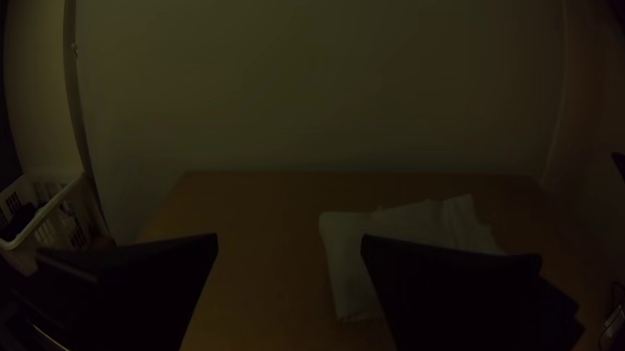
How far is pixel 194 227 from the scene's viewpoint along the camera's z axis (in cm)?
38.8

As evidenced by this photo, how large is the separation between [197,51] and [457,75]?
0.667m

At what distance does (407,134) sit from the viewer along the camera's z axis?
24.28 inches

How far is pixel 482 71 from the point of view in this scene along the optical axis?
548mm

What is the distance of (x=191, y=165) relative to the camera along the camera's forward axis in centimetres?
58.5

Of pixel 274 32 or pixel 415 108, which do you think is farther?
pixel 415 108

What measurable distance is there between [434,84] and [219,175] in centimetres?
60.5

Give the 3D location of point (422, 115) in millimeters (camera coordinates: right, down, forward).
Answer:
(299, -159, 596)

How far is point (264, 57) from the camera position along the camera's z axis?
487mm

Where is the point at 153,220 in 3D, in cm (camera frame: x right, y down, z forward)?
(-29.9, 8.6, 38.6)

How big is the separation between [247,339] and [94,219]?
33.40 inches

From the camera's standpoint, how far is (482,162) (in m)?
0.693

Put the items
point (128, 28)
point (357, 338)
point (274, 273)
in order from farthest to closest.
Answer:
point (128, 28), point (274, 273), point (357, 338)

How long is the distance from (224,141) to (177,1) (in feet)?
1.233

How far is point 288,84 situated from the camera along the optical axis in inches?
20.65

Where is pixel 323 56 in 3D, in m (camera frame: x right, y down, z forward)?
(0.029, -0.267, 0.503)

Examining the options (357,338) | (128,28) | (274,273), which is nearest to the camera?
(357,338)

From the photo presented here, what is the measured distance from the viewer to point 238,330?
233mm

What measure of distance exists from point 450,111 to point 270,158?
1.699ft

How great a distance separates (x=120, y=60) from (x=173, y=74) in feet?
0.554

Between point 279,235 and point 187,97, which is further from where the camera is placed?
point 187,97

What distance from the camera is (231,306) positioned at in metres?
0.264
